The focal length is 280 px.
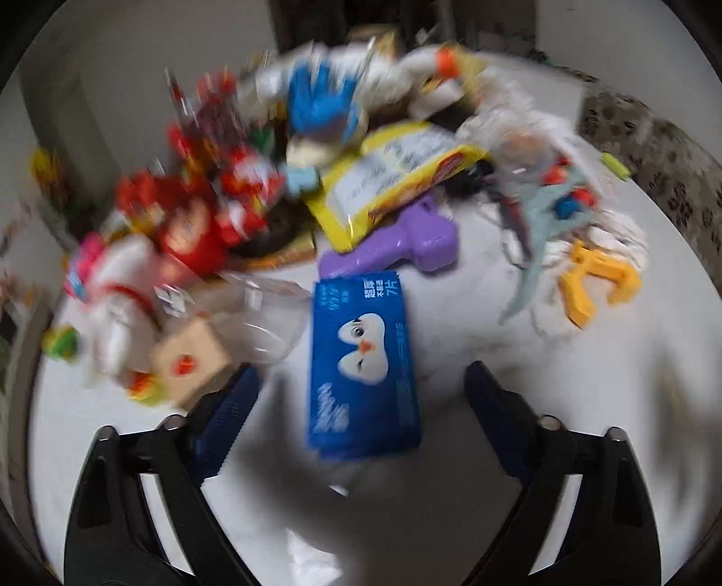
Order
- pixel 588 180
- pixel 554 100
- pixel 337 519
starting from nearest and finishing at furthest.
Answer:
pixel 337 519, pixel 588 180, pixel 554 100

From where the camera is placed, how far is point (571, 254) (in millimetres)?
143

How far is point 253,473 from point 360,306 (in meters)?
0.094

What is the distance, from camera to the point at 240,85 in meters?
0.130

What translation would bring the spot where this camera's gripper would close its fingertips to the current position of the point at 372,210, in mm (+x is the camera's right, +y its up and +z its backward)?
(6, 79, -12)

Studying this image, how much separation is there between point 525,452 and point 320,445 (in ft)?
0.224

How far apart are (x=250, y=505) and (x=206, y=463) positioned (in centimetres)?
5.8

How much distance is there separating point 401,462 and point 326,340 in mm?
62

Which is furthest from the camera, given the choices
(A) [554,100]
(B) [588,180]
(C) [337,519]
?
(A) [554,100]

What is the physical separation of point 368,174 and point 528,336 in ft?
0.411

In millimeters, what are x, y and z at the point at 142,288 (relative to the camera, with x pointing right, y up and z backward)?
(-128, 3, -125)

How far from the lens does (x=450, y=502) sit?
0.088 m

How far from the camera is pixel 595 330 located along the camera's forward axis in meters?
0.123

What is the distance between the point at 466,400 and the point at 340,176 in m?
0.138

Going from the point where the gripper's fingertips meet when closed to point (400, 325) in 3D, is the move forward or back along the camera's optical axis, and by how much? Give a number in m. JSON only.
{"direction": "back", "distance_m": 0.021}

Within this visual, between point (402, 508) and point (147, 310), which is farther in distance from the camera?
point (147, 310)

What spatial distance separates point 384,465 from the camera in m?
0.102

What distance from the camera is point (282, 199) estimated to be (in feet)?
0.525

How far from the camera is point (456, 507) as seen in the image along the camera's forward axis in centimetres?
8.6

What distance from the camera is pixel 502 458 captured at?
0.232 ft

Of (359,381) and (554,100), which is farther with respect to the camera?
(554,100)

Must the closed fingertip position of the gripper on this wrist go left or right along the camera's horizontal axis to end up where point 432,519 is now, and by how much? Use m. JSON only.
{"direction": "right", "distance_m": 0.030}

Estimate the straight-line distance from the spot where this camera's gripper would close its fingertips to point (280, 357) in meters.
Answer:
0.044

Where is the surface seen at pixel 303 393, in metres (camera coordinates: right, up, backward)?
(-0.028, -0.048, -0.126)

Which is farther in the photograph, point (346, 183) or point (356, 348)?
point (346, 183)

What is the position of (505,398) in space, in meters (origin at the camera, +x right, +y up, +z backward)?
(0.048, -0.036, -0.080)

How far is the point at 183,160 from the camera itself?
14.1cm
